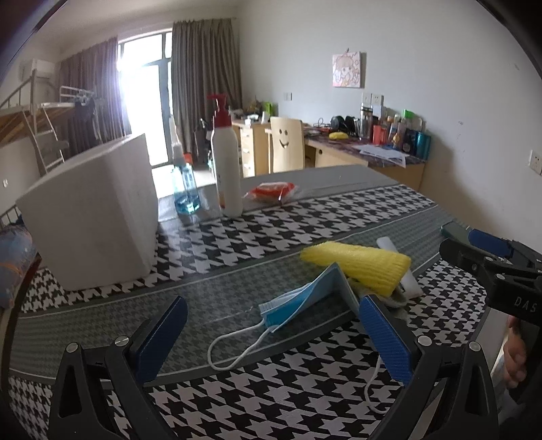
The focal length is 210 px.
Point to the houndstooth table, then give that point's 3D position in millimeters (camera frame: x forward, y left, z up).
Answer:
(257, 233), at (309, 22, 3)

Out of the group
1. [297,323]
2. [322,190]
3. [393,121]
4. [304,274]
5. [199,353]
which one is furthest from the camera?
[393,121]

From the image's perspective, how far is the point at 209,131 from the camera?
9.149ft

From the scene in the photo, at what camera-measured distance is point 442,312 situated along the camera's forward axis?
176 mm

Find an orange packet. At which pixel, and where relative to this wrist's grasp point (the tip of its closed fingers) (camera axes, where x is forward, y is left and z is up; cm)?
[273, 191], offset (24.5, -0.1, 11.6)

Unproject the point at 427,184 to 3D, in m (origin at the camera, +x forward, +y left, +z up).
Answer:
(0.944, -0.899, 0.299)

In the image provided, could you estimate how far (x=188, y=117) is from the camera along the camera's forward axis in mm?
2901

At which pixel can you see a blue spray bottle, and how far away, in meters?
(185, 189), 0.339 meters

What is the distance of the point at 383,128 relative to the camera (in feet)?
3.205

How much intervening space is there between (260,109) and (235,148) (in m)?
2.740

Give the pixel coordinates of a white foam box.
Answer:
(91, 216)

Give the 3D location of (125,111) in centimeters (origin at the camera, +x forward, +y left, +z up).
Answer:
(236.5, 245.8, 207.2)

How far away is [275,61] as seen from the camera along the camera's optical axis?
1856 millimetres

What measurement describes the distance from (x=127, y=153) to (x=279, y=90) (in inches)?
96.71

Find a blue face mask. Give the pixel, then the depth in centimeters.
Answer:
(305, 300), 17.0 centimeters

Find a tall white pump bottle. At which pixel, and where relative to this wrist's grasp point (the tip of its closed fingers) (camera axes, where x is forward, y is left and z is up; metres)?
(227,169), offset (0.167, 0.068, 0.135)

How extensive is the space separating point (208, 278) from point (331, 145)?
2.786ft

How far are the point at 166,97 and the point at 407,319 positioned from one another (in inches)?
158.82

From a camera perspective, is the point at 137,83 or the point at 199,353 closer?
the point at 199,353

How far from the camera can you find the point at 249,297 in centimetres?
21.5

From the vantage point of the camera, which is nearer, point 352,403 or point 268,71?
point 352,403

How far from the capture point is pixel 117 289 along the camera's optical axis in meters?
0.211

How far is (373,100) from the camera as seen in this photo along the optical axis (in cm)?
106.6
